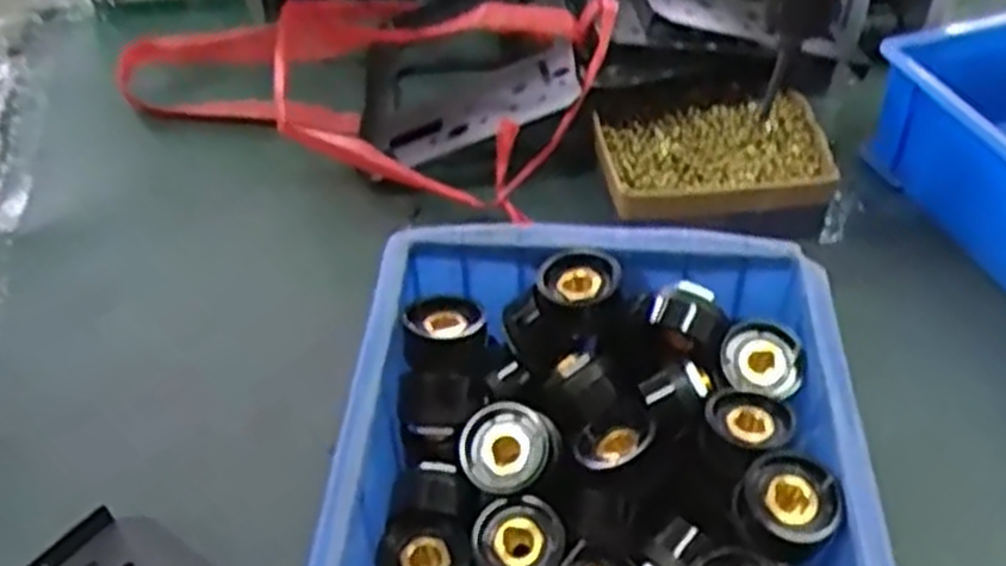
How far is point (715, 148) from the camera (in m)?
0.57
